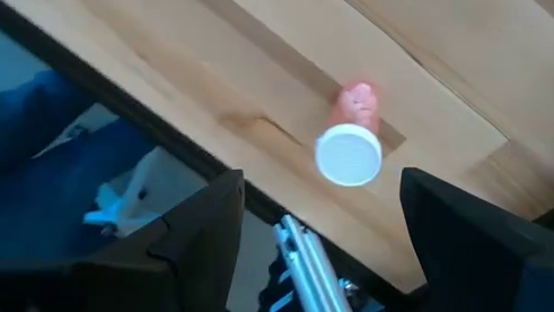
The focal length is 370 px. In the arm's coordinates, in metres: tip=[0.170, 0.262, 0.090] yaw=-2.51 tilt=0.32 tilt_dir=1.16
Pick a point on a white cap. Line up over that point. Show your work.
White cap: pixel (348, 154)
Spot straight below the gripper: (366, 65)
Gap right in the image ≈ 0.002 m
Gap up in the image ≈ -0.015 m
Image right, in the arm's axes = (cos(yaw), sin(yaw)) = (cos(-2.51), sin(-2.51)) = (-0.807, -0.590)
Image up, in the arm's axes = (-sin(yaw), cos(yaw)) = (0.590, -0.807)
Move = gap right × image right + gap up × image up = 0.002 × (-0.807, -0.590) + (-0.015) × (0.590, -0.807) = (-0.010, 0.011) m
Target = tip + move = (0.170, 0.262) + (-0.010, 0.011) = (0.160, 0.273) m
Length of the move = √((-0.010)² + 0.011²) = 0.015 m
Lined up to begin with (within 0.02 m)? 0.015 < 0.02, so yes
